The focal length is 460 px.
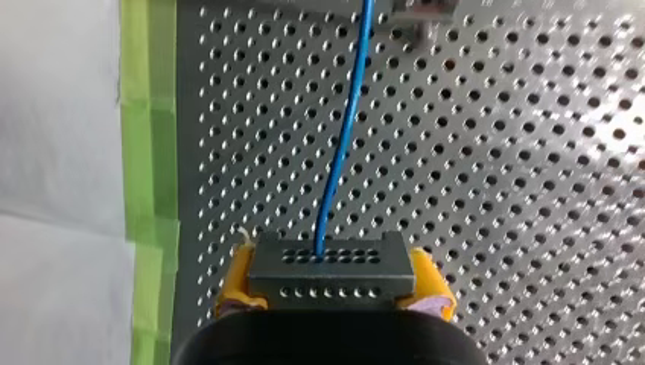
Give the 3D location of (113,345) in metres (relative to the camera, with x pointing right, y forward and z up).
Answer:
(-0.202, 0.441, -0.144)

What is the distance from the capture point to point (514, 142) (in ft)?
1.099

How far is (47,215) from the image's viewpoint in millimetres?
426

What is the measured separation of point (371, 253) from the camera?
125 mm

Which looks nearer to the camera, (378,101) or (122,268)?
(378,101)

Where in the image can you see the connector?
(330, 259)

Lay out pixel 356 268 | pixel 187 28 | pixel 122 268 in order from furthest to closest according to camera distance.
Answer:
pixel 122 268
pixel 187 28
pixel 356 268

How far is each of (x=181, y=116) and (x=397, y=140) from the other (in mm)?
178

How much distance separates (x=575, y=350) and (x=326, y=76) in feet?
0.939

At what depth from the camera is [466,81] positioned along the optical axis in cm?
33.2

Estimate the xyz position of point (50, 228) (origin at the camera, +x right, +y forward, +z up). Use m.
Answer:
(-0.255, 0.429, -0.031)

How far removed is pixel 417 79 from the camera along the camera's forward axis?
0.338 meters

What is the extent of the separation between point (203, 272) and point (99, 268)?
0.104 metres

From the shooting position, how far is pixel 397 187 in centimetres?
35.6

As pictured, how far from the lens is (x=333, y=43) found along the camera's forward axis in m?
0.344

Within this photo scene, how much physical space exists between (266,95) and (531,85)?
7.68 inches

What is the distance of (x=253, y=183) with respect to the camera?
379 millimetres
